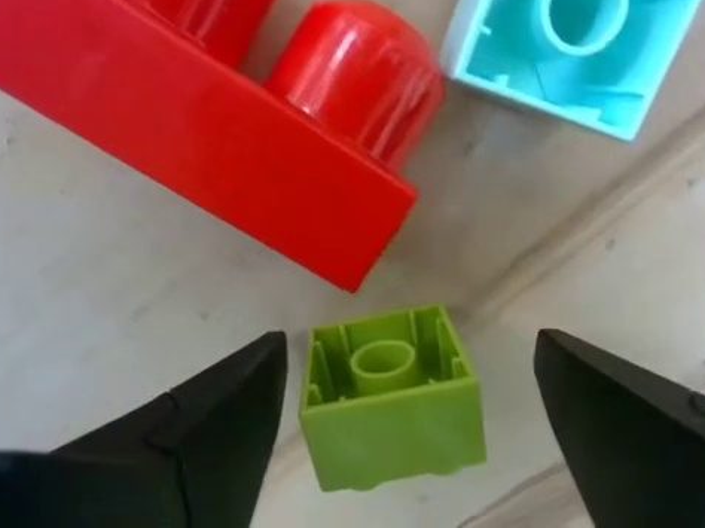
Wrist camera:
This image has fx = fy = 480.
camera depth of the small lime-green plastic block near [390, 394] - 8.7 cm.
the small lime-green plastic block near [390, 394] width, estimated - 3.3 cm.
